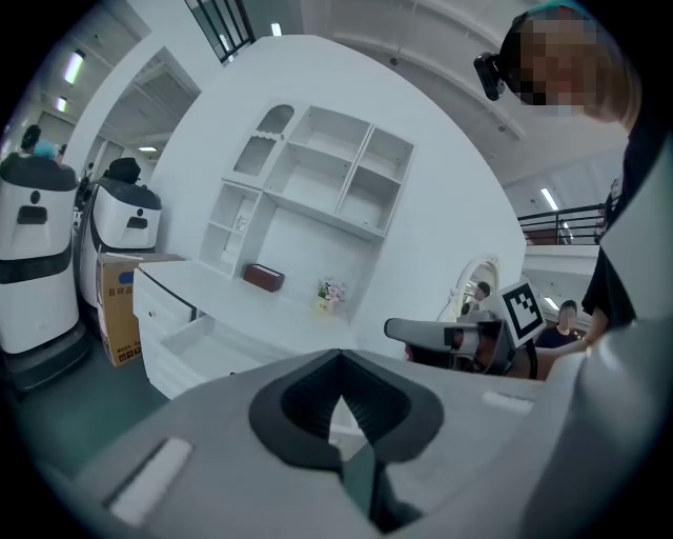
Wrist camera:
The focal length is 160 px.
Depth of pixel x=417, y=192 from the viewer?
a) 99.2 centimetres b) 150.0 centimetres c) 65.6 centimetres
a
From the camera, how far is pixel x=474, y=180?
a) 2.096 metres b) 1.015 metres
b
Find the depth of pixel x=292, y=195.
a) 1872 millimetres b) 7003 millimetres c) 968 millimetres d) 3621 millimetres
c
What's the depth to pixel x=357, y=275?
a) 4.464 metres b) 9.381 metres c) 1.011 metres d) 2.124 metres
c
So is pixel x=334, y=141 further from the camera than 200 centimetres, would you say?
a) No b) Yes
a
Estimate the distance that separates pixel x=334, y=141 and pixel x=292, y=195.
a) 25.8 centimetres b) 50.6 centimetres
b
